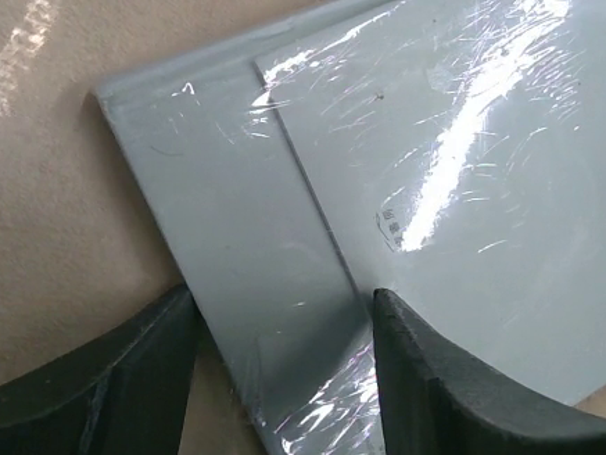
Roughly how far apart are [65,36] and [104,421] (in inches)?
3.99

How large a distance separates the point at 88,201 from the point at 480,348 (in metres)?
0.121

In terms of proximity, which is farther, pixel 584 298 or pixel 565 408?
pixel 584 298

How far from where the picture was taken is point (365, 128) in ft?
0.478

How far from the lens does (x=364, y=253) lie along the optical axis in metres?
0.150

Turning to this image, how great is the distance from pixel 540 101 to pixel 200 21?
105mm

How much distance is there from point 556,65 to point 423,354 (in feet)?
0.367

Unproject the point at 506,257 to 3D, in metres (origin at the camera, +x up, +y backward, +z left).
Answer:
(-0.009, -0.164, -0.062)

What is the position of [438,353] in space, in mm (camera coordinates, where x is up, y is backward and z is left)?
(-22, -97, -24)

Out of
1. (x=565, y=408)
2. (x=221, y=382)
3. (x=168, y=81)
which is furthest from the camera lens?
(x=221, y=382)

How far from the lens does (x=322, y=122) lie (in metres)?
0.142

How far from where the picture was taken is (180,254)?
137 mm

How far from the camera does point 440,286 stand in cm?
15.8

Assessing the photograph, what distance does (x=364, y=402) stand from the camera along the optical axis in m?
0.156

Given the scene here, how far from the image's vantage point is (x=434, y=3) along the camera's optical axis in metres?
0.148

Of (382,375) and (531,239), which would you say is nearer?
(382,375)

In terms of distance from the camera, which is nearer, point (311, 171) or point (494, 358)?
point (311, 171)

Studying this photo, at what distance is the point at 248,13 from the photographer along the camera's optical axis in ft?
0.541

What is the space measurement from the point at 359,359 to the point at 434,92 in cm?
7.8

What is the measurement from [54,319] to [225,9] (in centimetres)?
10.0

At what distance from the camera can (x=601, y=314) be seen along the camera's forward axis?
17.8 cm

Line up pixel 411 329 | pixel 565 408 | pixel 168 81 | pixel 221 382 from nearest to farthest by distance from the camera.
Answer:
pixel 565 408, pixel 411 329, pixel 168 81, pixel 221 382

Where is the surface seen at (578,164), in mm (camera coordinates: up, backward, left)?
(20, -168, -88)
